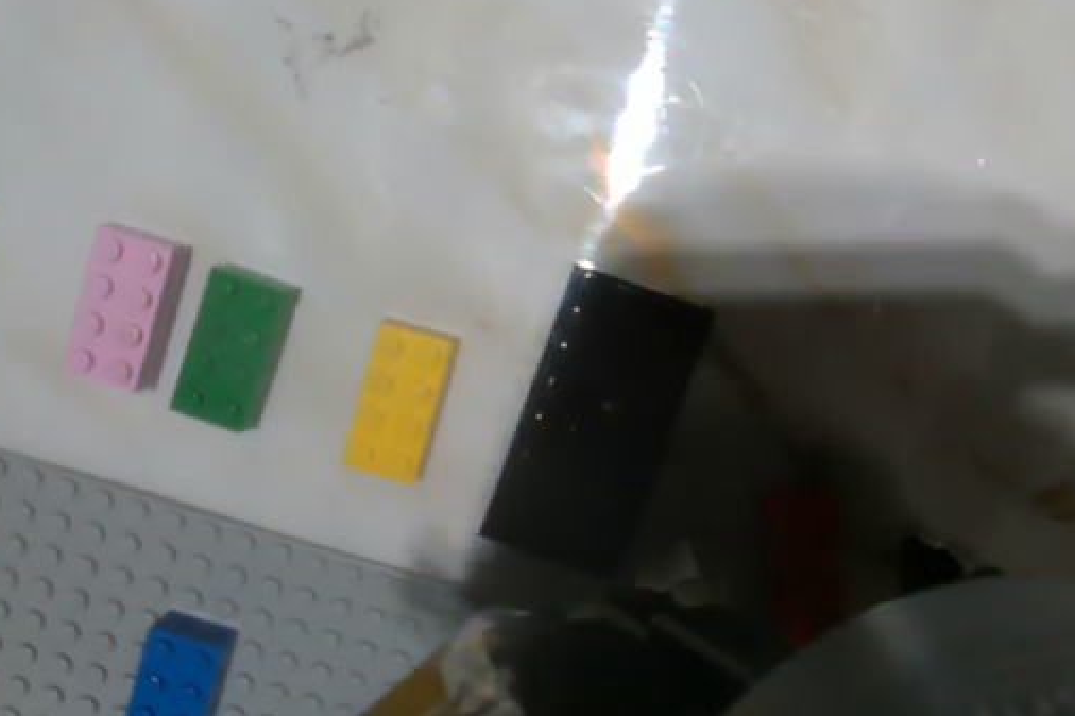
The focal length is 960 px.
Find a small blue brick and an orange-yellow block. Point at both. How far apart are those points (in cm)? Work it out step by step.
Small blue brick: at (185, 653), depth ~ 20.8 cm
Orange-yellow block: at (413, 349), depth ~ 20.0 cm
Difference across the image ~ 8.3 cm
Depth difference = 20.8 - 20.0 = 0.8 cm
Distance = sqrt(difference across the image**2 + depth difference**2) = sqrt(8.3**2 + 0.8**2) = 8.3 cm
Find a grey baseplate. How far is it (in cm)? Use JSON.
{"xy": [73, 553], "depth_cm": 21.2}
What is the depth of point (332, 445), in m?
0.210
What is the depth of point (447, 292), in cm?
20.6
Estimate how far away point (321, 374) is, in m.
0.208
